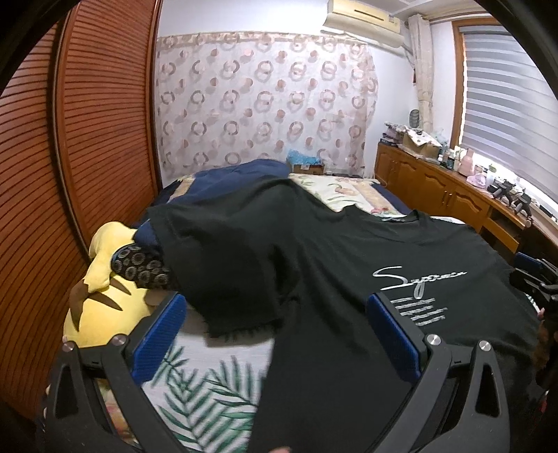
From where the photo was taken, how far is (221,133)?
1883mm

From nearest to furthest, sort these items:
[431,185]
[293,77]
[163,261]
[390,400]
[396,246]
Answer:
[390,400] < [163,261] < [396,246] < [431,185] < [293,77]

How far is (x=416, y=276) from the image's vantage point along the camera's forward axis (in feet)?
0.856

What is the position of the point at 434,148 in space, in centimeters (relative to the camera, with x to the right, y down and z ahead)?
(140.0, -74.0, 142.1)

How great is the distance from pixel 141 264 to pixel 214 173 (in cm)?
23.5

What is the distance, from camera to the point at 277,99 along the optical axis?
1.768 meters

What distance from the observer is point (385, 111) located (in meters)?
1.868

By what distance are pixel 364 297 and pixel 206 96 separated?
6.952 feet

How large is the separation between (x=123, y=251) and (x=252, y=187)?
18.8 cm

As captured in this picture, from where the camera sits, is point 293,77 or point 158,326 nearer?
point 158,326

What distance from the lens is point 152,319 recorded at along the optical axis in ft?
0.251

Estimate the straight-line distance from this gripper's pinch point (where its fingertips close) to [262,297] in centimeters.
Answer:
6.7

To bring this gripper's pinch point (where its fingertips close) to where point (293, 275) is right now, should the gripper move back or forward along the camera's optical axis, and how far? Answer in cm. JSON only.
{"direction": "forward", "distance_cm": 8.6}

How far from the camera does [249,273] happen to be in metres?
0.194

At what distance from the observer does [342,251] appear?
0.302m

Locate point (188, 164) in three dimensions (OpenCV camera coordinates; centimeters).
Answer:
(-91.5, -69.9, 199.8)

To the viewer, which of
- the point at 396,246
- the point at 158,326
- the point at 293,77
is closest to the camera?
the point at 158,326

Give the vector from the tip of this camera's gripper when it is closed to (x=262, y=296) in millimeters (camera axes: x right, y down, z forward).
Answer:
(-13, 24, 61)

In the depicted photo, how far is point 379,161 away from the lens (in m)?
2.140

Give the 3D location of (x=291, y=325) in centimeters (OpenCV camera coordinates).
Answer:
(1.3, 9.0, 19.3)

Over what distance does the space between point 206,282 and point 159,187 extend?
1243 mm

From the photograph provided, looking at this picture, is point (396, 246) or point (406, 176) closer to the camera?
point (396, 246)

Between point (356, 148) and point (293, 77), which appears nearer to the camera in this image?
point (293, 77)

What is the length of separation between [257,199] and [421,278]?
258 millimetres

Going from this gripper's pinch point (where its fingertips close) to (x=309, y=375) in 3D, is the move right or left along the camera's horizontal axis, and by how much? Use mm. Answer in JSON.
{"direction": "right", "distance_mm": 29}

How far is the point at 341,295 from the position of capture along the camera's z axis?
0.744 ft

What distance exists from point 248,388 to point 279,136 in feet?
6.964
